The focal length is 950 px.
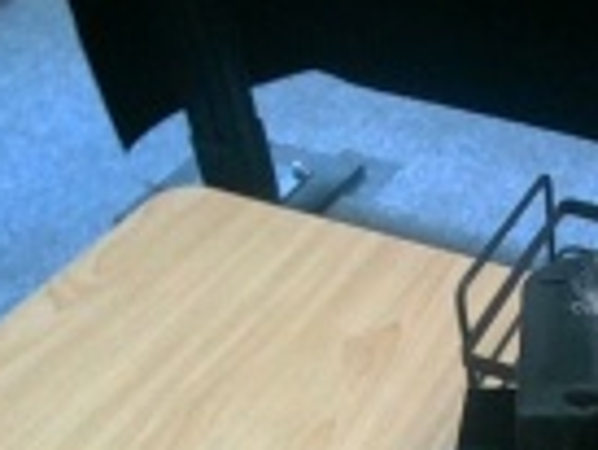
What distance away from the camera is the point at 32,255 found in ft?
5.377

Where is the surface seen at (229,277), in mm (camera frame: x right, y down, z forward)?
(-34, 28, 525)

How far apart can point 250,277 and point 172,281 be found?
0.133 ft

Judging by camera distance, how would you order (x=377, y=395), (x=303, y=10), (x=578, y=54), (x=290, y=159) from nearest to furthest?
(x=377, y=395) → (x=578, y=54) → (x=303, y=10) → (x=290, y=159)

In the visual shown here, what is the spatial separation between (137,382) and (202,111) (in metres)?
1.117

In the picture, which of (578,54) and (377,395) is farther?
(578,54)

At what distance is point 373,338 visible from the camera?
46.6cm

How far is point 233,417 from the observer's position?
1.456 feet

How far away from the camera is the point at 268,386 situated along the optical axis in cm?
45.5

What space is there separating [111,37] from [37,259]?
15.13 inches

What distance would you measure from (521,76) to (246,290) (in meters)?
0.945

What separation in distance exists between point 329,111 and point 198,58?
0.427 m

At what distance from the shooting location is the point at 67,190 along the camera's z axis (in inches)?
70.00

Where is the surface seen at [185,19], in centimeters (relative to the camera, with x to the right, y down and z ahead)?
(-14.9, -28.8, 145.9)

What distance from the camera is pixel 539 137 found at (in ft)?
5.534

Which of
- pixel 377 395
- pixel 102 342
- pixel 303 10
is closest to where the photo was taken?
pixel 377 395

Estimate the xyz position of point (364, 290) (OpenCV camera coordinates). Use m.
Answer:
(0.034, 0.034, 0.497)

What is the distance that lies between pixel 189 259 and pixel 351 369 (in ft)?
0.423

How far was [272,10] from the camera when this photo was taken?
1532 mm

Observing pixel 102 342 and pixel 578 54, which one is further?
pixel 578 54

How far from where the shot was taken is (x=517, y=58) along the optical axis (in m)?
1.346

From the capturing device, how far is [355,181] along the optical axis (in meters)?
1.674

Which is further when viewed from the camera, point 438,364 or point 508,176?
point 508,176
